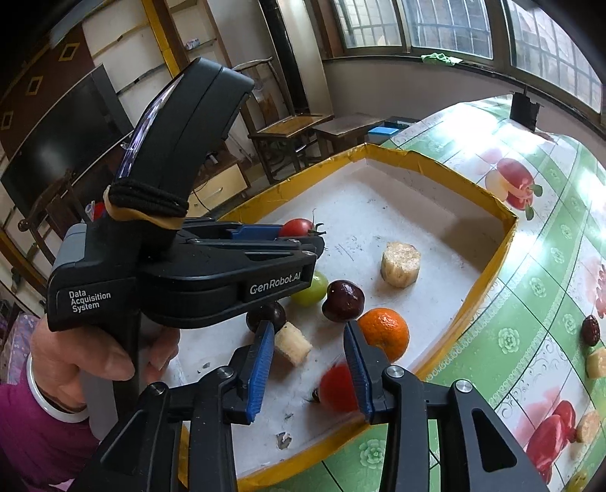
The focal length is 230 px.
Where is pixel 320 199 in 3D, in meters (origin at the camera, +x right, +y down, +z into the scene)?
(0.016, -0.072, 0.235)

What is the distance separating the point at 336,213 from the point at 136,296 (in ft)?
0.627

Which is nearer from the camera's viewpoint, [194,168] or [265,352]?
[194,168]

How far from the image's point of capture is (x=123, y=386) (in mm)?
82

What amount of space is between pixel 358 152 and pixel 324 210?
0.084 meters

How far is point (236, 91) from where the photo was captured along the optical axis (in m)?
0.065

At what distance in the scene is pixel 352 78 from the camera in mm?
1264

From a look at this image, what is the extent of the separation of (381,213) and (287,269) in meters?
0.144

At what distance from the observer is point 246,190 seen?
1640 mm

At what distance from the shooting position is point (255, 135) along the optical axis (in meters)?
1.316

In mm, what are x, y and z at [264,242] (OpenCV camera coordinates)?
(-21, -14, 123)

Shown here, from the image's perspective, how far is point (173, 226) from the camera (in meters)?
0.069

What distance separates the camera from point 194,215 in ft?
4.905

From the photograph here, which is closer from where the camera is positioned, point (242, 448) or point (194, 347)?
point (242, 448)

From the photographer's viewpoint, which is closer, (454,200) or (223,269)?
(223,269)

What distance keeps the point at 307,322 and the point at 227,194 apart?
5.258 feet

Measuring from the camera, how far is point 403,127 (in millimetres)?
948
